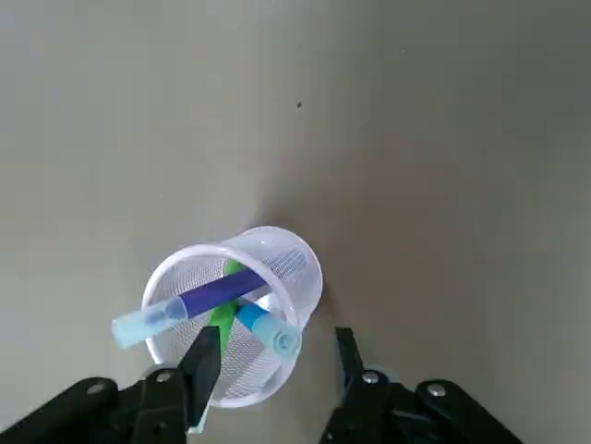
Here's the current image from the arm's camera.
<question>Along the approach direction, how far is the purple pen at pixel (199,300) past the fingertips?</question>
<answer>about 1.9 inches</answer>
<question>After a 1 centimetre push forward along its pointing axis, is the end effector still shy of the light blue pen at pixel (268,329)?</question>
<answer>yes</answer>
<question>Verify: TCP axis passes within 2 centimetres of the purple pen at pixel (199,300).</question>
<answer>no</answer>
